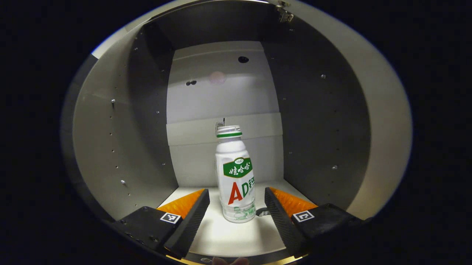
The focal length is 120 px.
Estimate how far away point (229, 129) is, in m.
0.159
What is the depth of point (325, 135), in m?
0.150
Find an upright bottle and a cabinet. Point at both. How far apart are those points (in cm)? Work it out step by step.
Upright bottle: pixel (236, 180), depth ≈ 15.0 cm
Cabinet: pixel (324, 121), depth ≈ 15.0 cm
Gap across the image ≈ 17.1 cm
Depth gap = 15.0 - 15.0 = 0.0 cm
Total distance = √(gap across the image² + depth gap²) = √(17.1² + 0.0²) = 17.1 cm
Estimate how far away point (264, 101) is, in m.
0.338
